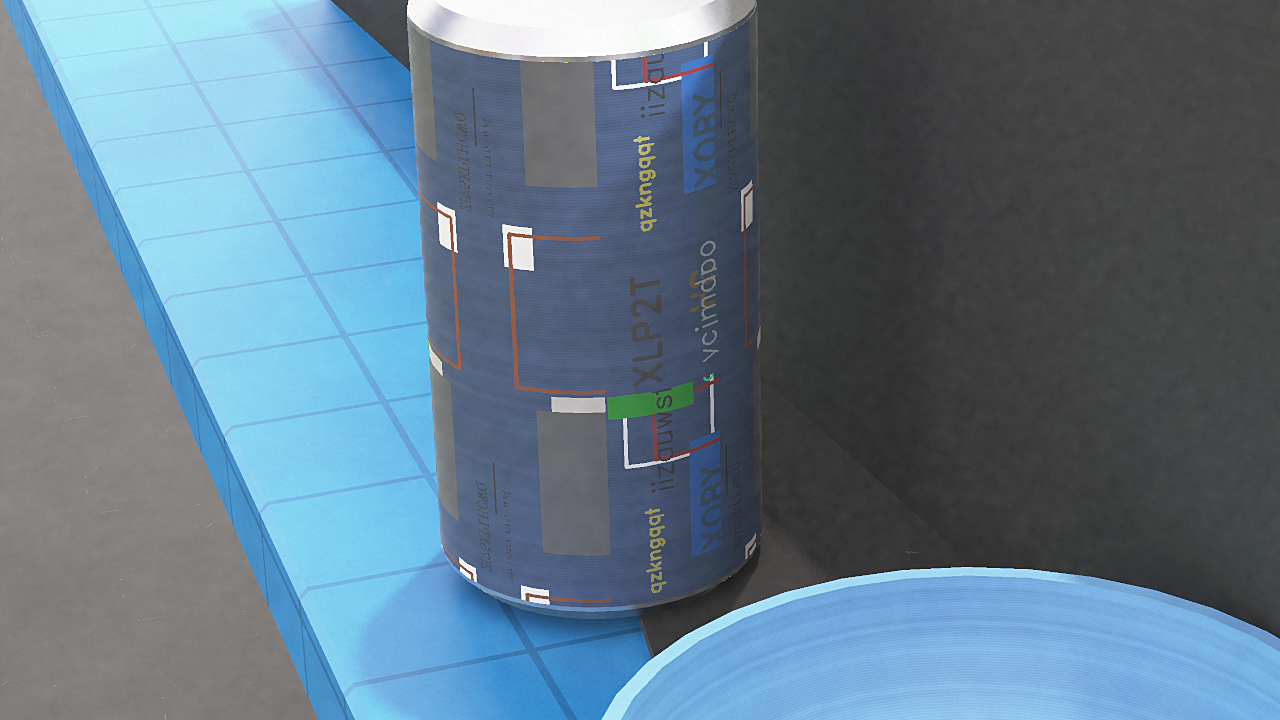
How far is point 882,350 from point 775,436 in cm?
4.5

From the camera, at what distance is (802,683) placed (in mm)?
487

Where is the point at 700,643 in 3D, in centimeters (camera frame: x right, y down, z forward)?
(1.0, 4.7, 47.5)

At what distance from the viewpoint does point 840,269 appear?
60.6 cm

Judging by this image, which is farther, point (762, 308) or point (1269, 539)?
point (762, 308)

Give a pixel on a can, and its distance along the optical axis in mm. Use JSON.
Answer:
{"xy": [591, 295], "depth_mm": 525}

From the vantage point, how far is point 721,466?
552 millimetres

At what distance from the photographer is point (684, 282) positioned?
1.737 ft

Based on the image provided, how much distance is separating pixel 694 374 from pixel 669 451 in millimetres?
16

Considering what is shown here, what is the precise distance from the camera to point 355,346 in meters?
0.69

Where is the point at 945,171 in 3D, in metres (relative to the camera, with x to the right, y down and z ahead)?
(0.060, -0.037, 0.553)

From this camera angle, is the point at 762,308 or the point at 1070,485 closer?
the point at 1070,485

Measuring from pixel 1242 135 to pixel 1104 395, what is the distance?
7.2 cm

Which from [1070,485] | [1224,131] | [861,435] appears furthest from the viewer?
[861,435]

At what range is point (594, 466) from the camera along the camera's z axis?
0.54 m

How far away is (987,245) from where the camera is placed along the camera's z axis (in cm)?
54.3

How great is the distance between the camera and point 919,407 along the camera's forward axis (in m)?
0.58

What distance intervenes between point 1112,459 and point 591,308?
0.326ft
